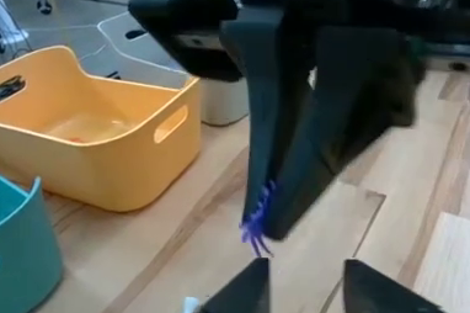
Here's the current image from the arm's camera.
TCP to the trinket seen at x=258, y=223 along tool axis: 1.6 inches
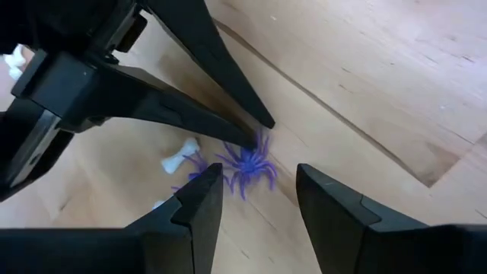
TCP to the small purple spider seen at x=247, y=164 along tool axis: 0.7 inches
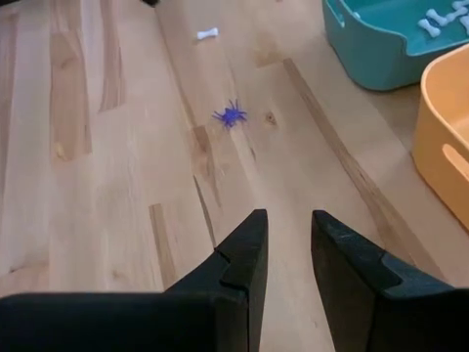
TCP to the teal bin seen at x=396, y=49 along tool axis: 6.3 inches
